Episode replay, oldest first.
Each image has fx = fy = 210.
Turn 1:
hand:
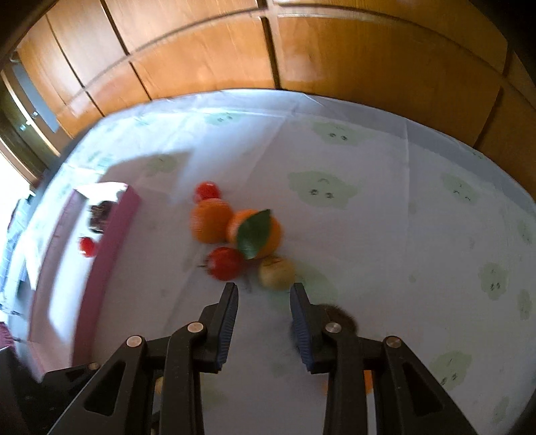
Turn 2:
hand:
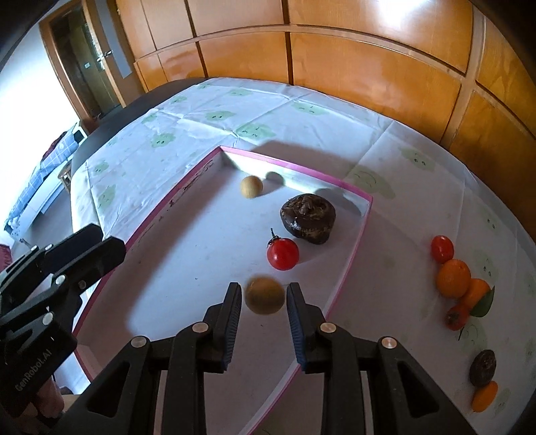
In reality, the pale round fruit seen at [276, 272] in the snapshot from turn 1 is 2.8 centimetres wide.
